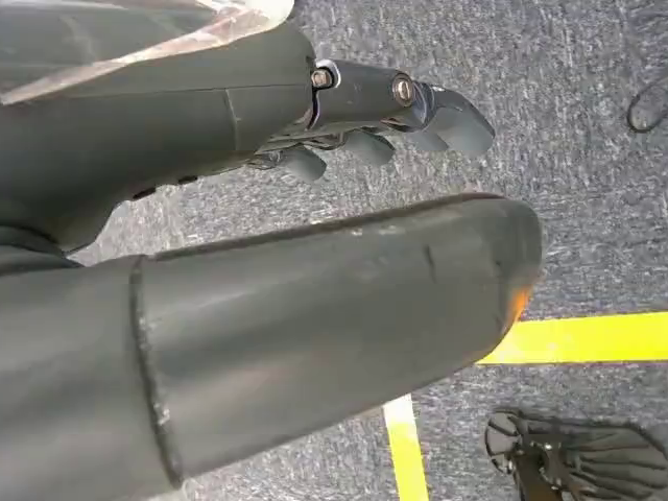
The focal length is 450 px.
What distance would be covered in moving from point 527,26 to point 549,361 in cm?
45.4

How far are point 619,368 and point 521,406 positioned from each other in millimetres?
148

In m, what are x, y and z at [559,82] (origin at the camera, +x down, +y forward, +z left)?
(-0.217, 0.549, -0.292)

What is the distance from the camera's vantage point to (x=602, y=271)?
539 millimetres

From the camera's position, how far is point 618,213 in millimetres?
521

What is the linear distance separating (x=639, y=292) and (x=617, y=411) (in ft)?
0.526

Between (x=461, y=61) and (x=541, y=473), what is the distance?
572 millimetres

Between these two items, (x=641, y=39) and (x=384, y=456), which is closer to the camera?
(x=641, y=39)

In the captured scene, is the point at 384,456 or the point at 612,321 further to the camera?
the point at 384,456

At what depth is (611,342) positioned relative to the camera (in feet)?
1.771

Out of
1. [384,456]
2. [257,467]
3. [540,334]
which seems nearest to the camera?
[540,334]

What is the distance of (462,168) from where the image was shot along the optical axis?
643 millimetres

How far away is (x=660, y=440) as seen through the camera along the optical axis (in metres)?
0.514

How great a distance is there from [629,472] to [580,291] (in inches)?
9.36

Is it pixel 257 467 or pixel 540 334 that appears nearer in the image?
pixel 540 334

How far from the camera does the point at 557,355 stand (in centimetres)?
58.3

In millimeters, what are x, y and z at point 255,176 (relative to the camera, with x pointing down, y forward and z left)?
(-147, 913, 154)

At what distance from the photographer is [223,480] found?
42.07 inches

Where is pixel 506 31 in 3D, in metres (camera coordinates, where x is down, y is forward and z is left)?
(-0.297, 0.584, -0.234)

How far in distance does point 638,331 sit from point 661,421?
115mm

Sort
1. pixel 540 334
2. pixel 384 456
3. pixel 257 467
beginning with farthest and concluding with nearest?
1. pixel 257 467
2. pixel 384 456
3. pixel 540 334

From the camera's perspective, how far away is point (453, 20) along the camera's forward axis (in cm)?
62.6

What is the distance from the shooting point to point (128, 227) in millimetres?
1193
